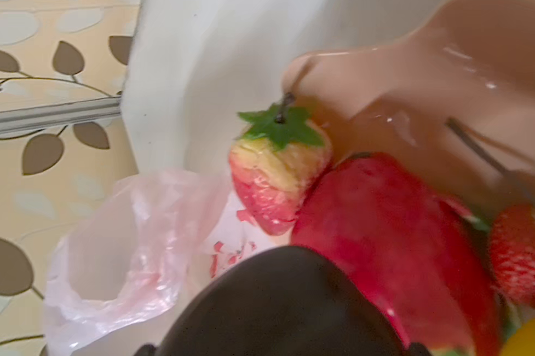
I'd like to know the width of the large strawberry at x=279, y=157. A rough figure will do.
Approx. 4 cm.
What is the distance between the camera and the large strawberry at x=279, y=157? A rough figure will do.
Approx. 17 cm.
